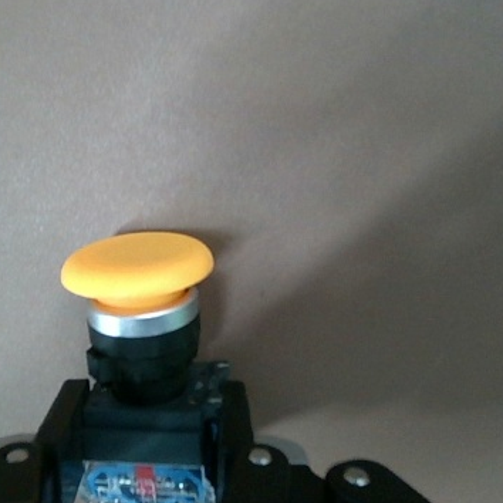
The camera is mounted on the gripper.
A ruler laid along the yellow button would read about four centimetres.
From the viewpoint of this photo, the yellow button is thirteen centimetres away.
